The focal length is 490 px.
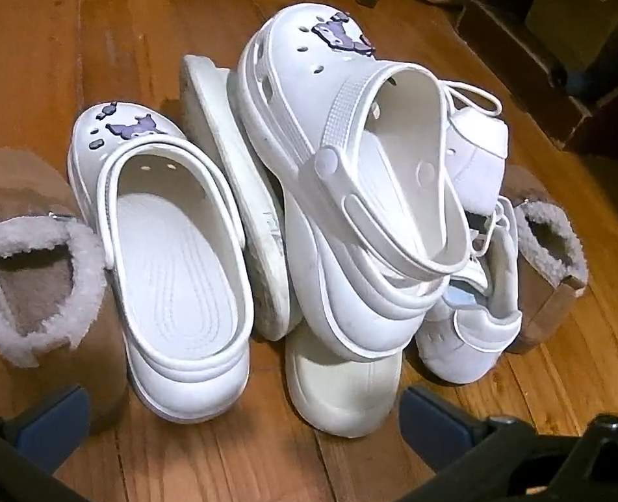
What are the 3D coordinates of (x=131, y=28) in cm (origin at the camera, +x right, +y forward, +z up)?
(-22.3, 55.9, 29.9)

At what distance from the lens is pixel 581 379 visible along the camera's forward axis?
1.442ft

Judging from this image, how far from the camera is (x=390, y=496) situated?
314mm

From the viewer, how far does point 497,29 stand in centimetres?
78.5

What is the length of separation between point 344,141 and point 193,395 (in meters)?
0.171

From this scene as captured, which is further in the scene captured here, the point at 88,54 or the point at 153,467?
the point at 88,54

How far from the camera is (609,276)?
1.846 ft

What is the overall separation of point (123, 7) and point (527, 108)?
66.7cm

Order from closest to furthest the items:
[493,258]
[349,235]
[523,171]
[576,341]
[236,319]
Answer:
[349,235]
[236,319]
[493,258]
[576,341]
[523,171]

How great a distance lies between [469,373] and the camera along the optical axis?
0.358 meters

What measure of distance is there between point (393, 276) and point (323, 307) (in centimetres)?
4.5

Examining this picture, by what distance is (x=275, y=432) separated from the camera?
317mm

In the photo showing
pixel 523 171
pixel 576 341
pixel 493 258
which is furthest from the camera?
pixel 523 171

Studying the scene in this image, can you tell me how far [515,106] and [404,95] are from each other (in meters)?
0.544

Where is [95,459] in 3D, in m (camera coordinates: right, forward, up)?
(-0.134, 0.265, -0.133)

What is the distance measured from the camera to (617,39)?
2.147ft

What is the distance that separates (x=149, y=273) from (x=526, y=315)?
0.317 metres

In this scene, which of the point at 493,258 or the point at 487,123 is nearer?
the point at 487,123

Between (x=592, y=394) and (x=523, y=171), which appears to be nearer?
(x=592, y=394)

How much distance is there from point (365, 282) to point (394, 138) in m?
0.126

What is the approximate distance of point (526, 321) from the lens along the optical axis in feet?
1.315

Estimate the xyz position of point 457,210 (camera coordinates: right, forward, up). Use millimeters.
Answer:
(93, 293, 26)

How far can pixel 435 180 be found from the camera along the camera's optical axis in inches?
11.93
